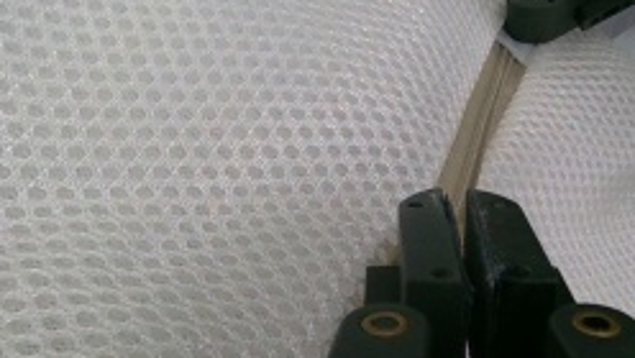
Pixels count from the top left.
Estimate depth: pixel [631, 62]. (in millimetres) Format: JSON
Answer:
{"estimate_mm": 175}
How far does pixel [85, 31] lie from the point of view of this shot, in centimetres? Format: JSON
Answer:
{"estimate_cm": 13.1}
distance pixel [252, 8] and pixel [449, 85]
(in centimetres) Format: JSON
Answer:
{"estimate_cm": 5.6}
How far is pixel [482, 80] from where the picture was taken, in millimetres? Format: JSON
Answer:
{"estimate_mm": 163}
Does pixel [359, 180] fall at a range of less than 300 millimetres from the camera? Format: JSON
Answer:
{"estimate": true}
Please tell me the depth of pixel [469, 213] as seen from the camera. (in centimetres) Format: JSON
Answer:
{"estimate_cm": 10.0}
